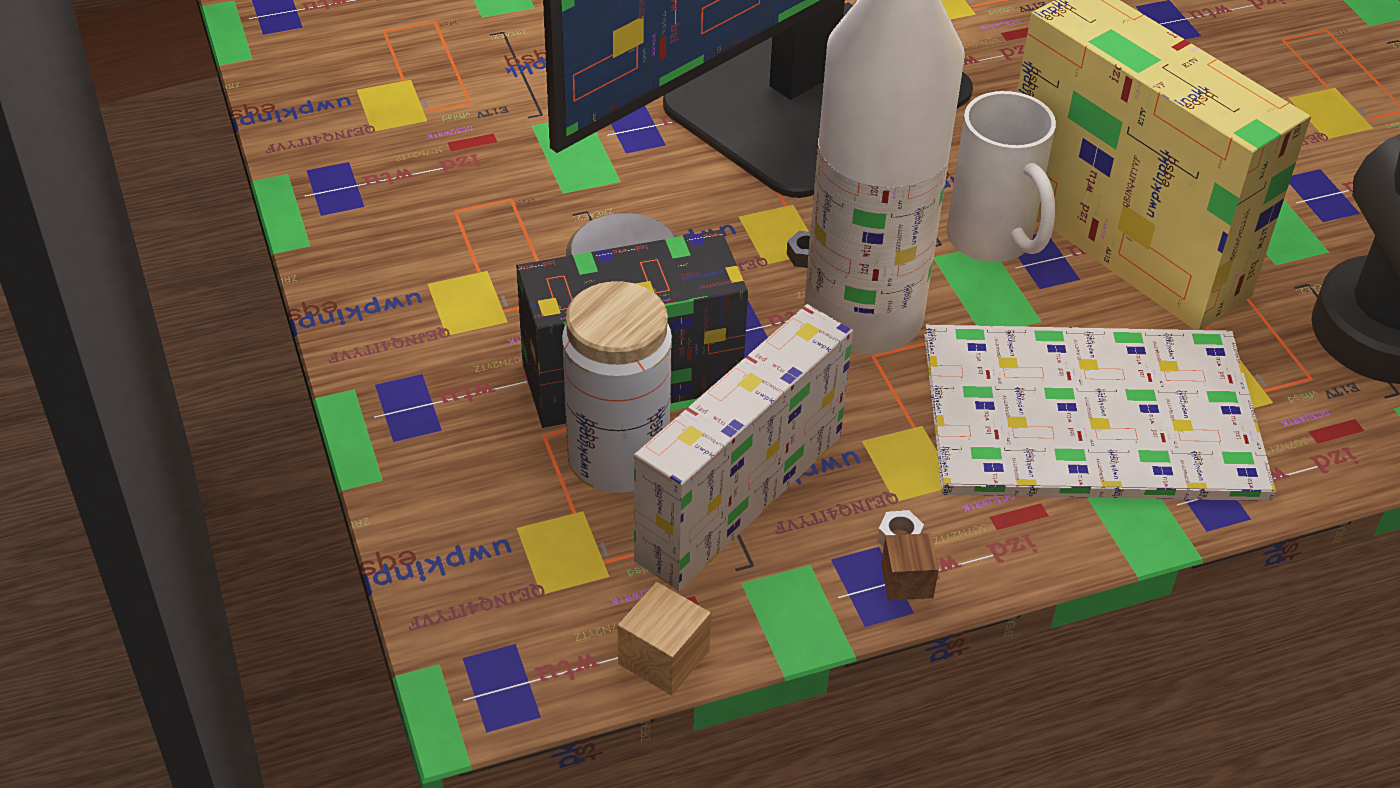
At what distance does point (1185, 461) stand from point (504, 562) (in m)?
0.46

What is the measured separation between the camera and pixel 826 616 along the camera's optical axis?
116.7 centimetres

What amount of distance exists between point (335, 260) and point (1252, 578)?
1.32 m

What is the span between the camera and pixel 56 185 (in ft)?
2.87

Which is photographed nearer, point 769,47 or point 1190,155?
point 1190,155

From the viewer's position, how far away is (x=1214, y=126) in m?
1.25

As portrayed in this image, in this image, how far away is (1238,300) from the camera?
1.36 m

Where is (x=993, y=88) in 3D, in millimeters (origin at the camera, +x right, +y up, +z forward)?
(244, 254, 1545)

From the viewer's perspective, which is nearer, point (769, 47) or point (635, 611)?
point (635, 611)

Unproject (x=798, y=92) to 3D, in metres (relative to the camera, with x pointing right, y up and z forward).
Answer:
(0.080, 0.246, 1.513)

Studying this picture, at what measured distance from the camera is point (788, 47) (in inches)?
58.24

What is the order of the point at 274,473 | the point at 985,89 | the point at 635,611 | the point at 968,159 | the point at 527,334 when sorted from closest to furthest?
1. the point at 635,611
2. the point at 527,334
3. the point at 968,159
4. the point at 985,89
5. the point at 274,473

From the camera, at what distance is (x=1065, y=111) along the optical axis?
1.35 metres

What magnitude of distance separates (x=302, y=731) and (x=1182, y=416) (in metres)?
1.17

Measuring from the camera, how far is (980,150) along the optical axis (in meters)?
1.33

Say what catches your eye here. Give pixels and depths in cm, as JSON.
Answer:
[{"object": "box", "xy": [739, 446], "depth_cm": 114.1}]

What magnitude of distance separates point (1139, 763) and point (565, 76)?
1.17 m

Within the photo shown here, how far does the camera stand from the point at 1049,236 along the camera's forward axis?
133.9cm
